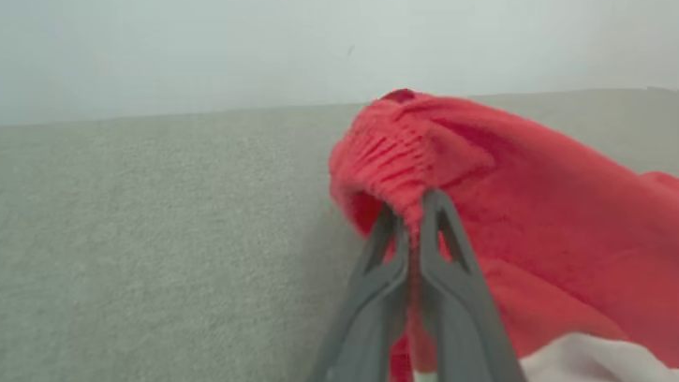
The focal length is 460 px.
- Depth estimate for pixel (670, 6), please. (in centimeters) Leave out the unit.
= 66.8
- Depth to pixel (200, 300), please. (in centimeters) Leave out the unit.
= 21.6
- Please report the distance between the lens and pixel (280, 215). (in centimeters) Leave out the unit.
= 27.0
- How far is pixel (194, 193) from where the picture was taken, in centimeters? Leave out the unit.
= 28.1
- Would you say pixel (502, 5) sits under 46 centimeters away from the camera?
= nope
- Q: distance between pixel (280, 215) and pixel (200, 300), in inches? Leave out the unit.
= 2.8
